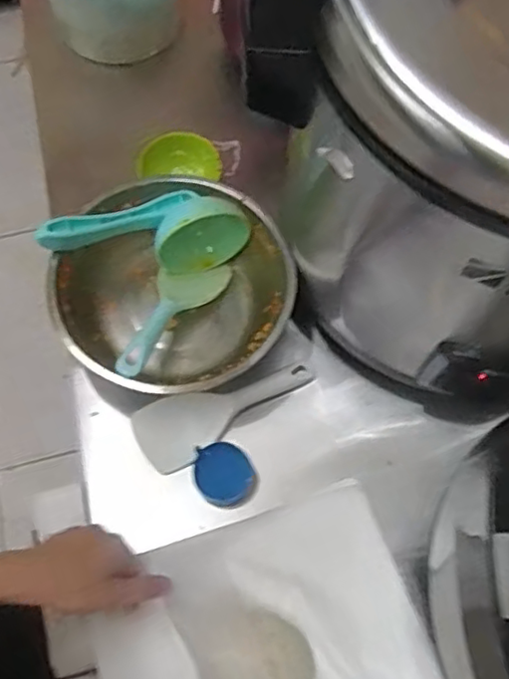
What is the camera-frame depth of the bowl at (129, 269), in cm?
64.2
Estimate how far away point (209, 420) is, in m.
0.603
